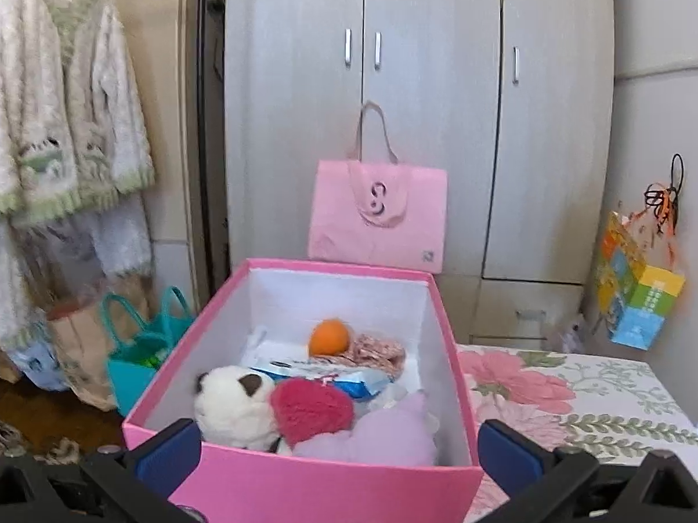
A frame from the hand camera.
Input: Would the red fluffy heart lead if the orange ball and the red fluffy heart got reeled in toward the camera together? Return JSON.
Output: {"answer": "yes"}
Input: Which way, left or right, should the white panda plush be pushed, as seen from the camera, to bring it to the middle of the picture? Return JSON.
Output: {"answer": "right"}
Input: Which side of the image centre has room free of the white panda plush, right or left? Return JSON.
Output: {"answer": "right"}
